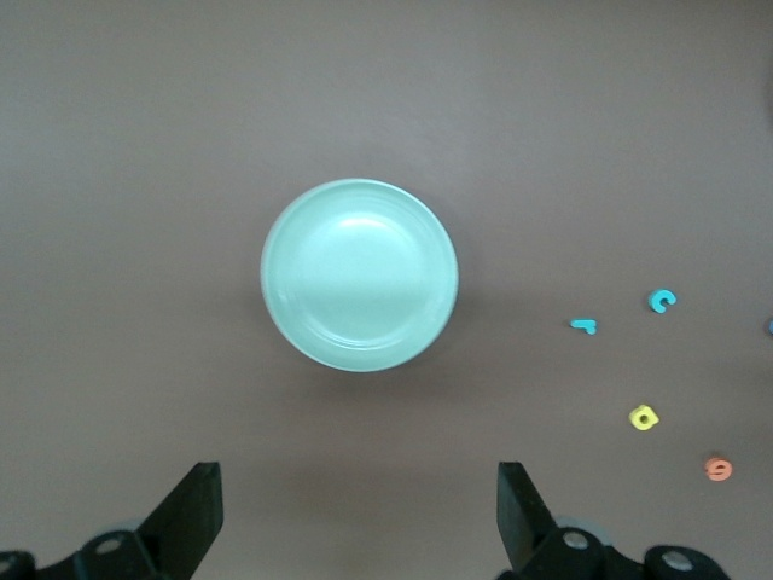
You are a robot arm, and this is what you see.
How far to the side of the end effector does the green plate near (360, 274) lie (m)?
left: 0.022
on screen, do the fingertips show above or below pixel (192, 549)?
above
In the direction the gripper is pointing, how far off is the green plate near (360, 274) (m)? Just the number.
0.339
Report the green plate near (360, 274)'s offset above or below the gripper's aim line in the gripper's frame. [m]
up: 0.054
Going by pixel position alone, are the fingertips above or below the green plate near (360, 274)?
below
